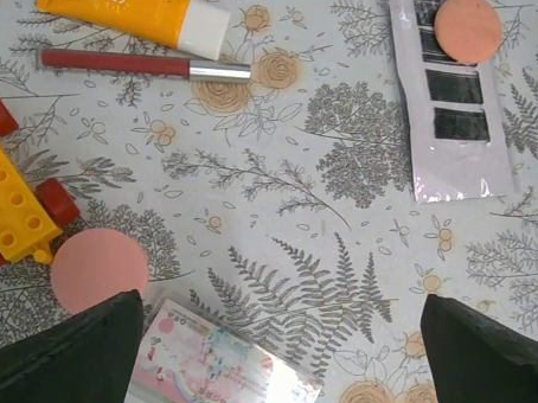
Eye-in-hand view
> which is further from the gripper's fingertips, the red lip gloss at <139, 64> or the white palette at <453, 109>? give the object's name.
the white palette
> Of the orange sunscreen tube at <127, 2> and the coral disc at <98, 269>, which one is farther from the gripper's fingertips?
the orange sunscreen tube
